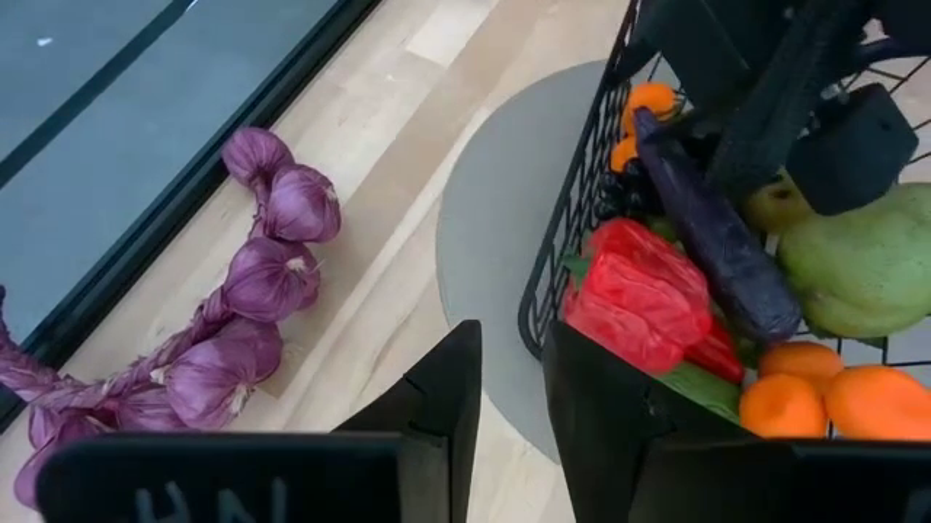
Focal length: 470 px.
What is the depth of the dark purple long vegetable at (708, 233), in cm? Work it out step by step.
True size ~ 13.3 cm
Edge pixels: (637, 139), (787, 337)
Apparent size = sqrt((787 - 637)**2 + (337 - 139)**2) = 248 px
Depth = focal length * true size / apparent size = 470 * 13.3 / 248 = 25.2 cm
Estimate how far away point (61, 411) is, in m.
0.27
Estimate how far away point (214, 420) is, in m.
0.25
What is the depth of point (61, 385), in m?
0.28
